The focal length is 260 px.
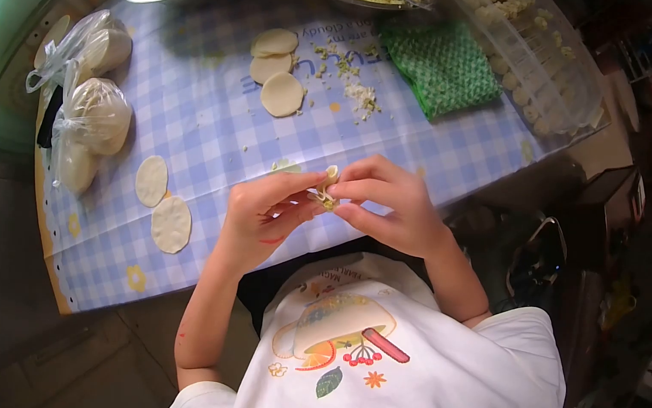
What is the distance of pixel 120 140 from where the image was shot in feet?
0.821

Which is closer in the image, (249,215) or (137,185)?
(249,215)

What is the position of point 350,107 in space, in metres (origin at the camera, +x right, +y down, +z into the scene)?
(0.027, -0.106, 0.275)

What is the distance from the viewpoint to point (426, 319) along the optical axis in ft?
0.748

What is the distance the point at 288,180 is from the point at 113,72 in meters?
0.360

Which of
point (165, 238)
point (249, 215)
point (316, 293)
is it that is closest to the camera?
point (249, 215)

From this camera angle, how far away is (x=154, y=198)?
0.261 m

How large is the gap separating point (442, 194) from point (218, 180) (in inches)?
9.71

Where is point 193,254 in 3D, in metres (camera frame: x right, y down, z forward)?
(-0.147, 0.057, 0.263)

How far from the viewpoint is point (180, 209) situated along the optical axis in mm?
262

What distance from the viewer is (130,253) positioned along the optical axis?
0.259m

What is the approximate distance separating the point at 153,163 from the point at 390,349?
1.064 ft

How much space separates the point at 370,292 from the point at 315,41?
12.11 inches

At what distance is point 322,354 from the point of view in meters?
0.224

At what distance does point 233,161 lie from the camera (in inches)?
10.51

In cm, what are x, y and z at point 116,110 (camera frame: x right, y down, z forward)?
(-26.3, -11.6, 23.5)

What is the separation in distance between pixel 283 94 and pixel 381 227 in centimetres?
18.1

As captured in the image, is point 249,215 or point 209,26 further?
point 209,26

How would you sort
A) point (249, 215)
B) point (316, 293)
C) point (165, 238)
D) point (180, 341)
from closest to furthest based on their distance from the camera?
point (249, 215), point (180, 341), point (165, 238), point (316, 293)

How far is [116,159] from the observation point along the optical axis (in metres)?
0.260

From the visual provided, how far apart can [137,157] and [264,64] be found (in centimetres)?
19.3

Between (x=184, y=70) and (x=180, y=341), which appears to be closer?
(x=180, y=341)

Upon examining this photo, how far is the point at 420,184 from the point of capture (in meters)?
0.189
